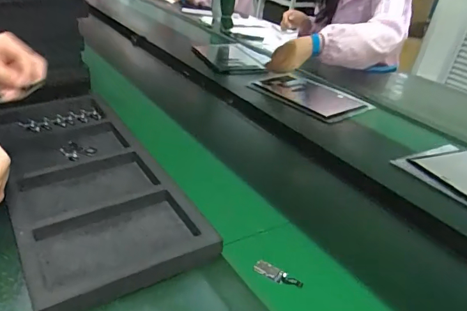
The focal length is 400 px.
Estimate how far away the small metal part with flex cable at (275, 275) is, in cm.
49.7
